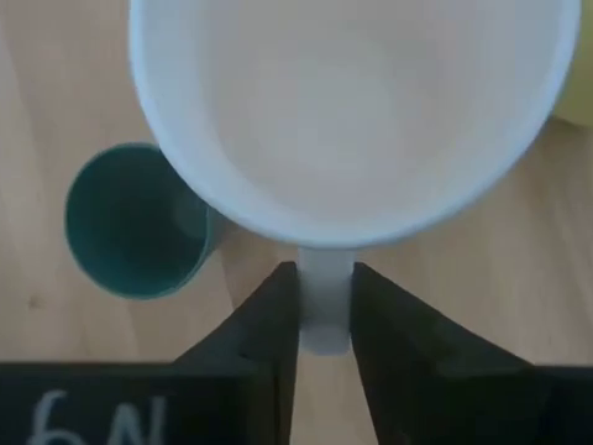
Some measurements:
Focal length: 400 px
Depth to point (256, 62), please. Give it in centimeters. Tell me briefly.
About 10.3 cm from the camera.

Looking at this photo, what's the depth of point (194, 51) (centimeters)? Tell me briefly.
It's about 9.6 cm away.

Is the white mug @ (352, 118) further away from the camera than point (205, 255)?
no

